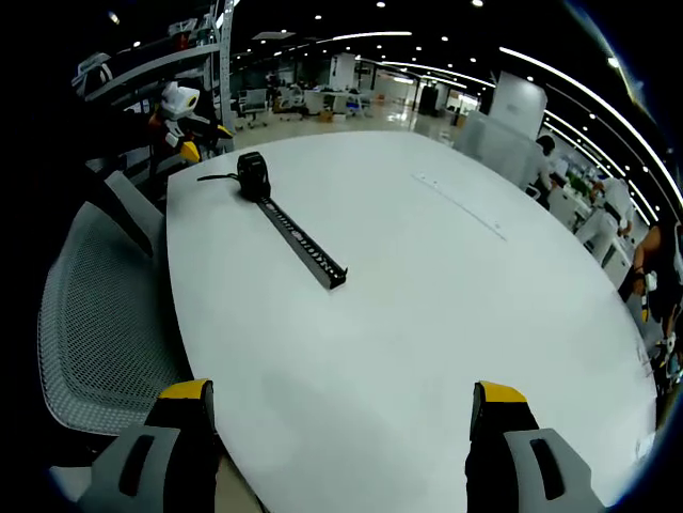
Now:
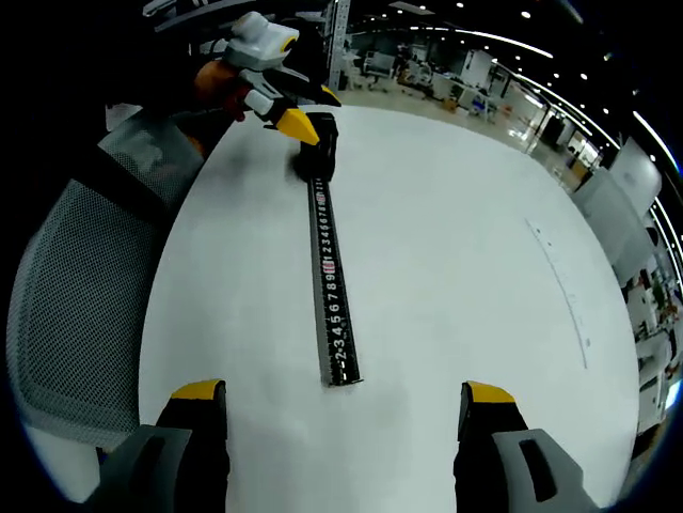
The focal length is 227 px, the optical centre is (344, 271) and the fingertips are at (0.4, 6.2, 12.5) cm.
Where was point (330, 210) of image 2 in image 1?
[285, 214]
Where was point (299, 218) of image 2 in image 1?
[264, 229]
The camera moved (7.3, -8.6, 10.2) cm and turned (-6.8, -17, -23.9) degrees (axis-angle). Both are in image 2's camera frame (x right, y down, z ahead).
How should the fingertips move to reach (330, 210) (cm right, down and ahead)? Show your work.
In image 1: (285, 214)
Lens distortion: small
With the camera's turn undone = (285, 214) rotated by (6.8, 17, 23.9) degrees = (385, 180)
Parallax in x = 385 − 330 = 55 px
Pixels from centre = 385 − 344 = 41 px
Depth = (focal length × move right − pixels from centre × move ahead) / parallax = (227 × 7.3 − 41 × 10.2) / 55 = (1657.1 − 418.2) / 55 = 1238.9 / 55 = 22.5 cm
Right of the camera ≈ -1.5 cm
Down from the camera ≈ -6.2 cm
From the fingertips = (right, down, depth) − fingertips = (-1.5, -6.2, 22.5) − (0.4, 6.2, 12.5) = (-1.9, -12.4, 10.0) cm
Between the fingers? no
